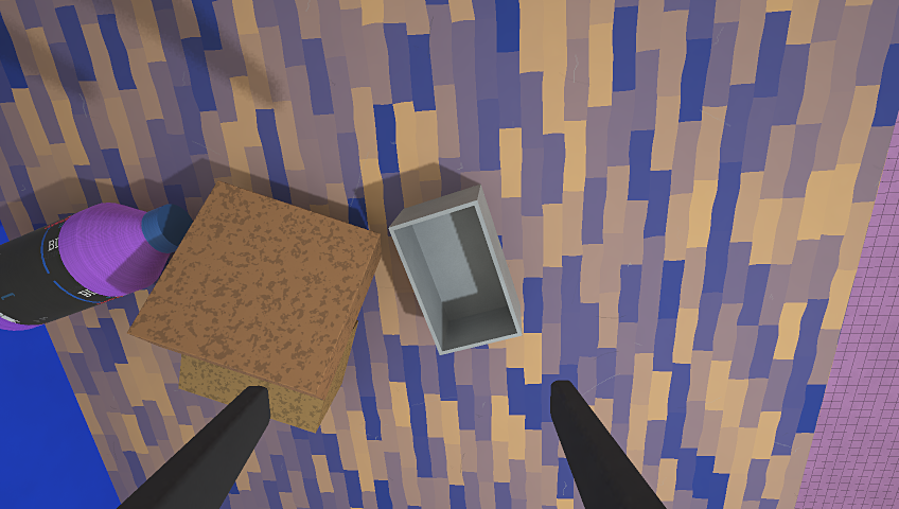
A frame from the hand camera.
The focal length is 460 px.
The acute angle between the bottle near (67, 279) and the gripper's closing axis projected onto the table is 20 degrees.
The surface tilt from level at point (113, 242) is 34 degrees.
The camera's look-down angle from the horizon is 68 degrees.
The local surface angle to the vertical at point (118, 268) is 50 degrees.
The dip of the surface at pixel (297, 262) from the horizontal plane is 45 degrees.
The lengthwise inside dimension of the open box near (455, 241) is 0.087 m.
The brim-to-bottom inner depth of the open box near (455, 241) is 0.041 m.
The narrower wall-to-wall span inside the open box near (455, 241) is 0.051 m.
